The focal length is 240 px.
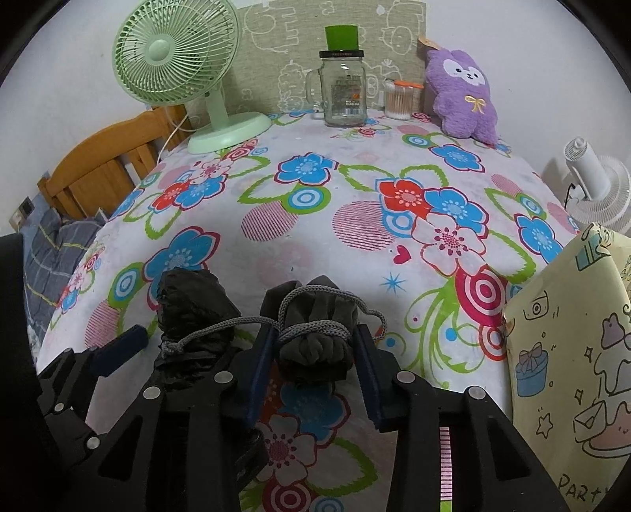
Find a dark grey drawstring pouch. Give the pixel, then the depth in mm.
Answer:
[316, 347], 101 mm

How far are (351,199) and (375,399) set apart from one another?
0.190 m

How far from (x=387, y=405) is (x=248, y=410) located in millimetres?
44

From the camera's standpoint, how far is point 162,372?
108 millimetres

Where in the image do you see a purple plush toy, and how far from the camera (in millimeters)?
[463,99], 278 millimeters

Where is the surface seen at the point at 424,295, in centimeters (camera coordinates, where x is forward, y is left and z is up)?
(15.3, -7.6, -1.7)

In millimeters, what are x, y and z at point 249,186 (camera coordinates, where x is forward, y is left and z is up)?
(260, 73, 96)

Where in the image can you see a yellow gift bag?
[568, 355]

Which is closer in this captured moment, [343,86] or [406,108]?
[343,86]

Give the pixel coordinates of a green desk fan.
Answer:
(174, 59)

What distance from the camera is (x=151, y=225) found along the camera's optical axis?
0.243 m

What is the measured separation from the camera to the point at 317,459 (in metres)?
0.099

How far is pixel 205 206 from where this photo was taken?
24.9 centimetres

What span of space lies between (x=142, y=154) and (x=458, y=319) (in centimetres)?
76.3

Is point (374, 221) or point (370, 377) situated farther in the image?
point (374, 221)

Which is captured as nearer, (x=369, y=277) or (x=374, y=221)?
(x=369, y=277)

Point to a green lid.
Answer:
(342, 38)

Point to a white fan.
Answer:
(596, 185)

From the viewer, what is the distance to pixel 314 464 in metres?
0.097

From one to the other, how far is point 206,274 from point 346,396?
10.8 cm

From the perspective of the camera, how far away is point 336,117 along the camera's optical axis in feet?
1.119

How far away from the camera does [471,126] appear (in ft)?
0.974

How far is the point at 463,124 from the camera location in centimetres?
30.0
